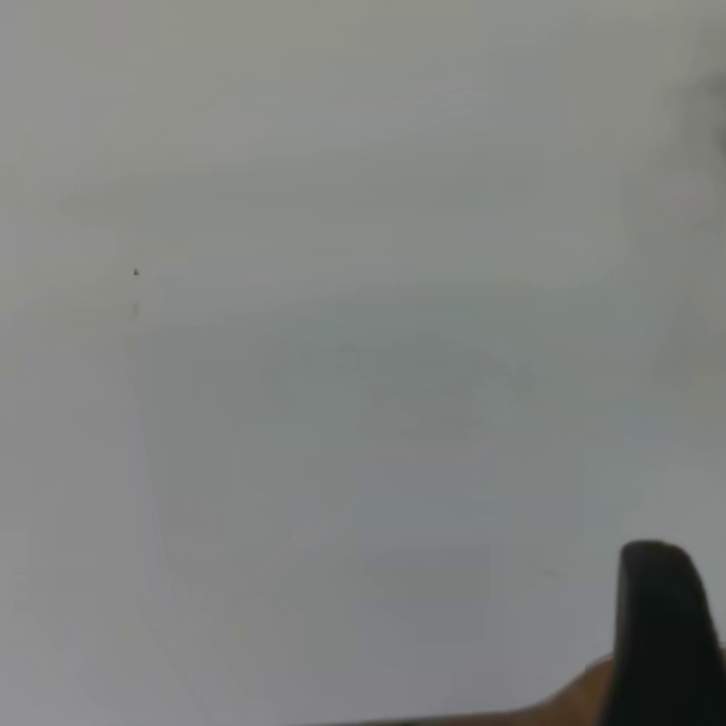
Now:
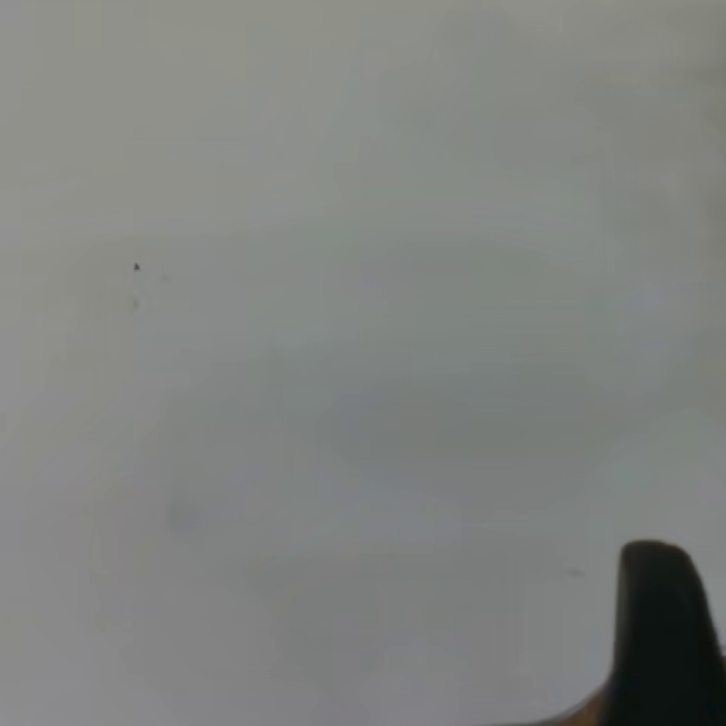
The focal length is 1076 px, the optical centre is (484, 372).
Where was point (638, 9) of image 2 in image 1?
[625, 26]
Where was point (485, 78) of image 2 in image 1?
[477, 92]
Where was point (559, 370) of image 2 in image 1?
[545, 380]
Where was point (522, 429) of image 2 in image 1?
[510, 436]
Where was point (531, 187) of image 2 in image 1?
[520, 201]
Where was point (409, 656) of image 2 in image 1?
[404, 650]
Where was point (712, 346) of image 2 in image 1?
[690, 358]
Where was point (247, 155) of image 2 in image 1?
[249, 167]
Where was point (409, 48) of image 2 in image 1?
[404, 61]
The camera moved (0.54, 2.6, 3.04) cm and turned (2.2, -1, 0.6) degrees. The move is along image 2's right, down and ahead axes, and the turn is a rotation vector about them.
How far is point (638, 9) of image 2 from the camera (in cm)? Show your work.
Same point in image 1: (625, 26)
Lens distortion: small
Corrected for the turn = (625, 26) rotated by (-2.2, 1, -0.6) degrees = (639, 69)
Disparity in y = 69 - 9 = 60 px
Pixels from centre = 69 - 372 = -303 px
Depth = (focal length × move down - pixels from centre × move ahead) / disparity = (1076 × 2.6 - (-303) × 3.04) / 60 = (2797.6 - (-921.12)) / 60 = 3718.72 / 60 = 62.0 cm
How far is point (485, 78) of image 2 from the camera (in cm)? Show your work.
Same point in image 1: (477, 92)
Lens distortion: small
Corrected for the turn = (477, 92) rotated by (-2.2, 1, -0.6) degrees = (493, 136)
Disparity in y = 136 - 78 = 58 px
Pixels from centre = 136 - 372 = -236 px
Depth = (focal length × move down - pixels from centre × move ahead) / disparity = (1076 × 2.6 - (-236) × 3.04) / 58 = (2797.6 - (-717.44)) / 58 = 3515.04 / 58 = 60.6 cm
